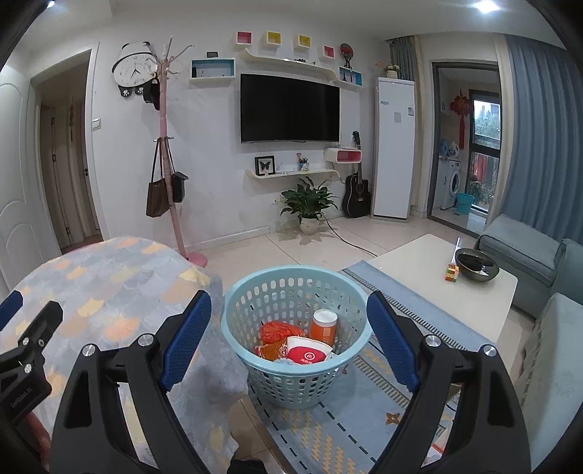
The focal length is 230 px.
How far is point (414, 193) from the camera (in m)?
2.53
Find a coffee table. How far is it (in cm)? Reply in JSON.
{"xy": [429, 276], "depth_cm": 82.9}
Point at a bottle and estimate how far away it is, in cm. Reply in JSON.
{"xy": [324, 326], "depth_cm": 43.3}
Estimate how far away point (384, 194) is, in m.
2.49
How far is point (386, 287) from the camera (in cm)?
79.6
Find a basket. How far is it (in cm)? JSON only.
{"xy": [292, 368], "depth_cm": 25.8}
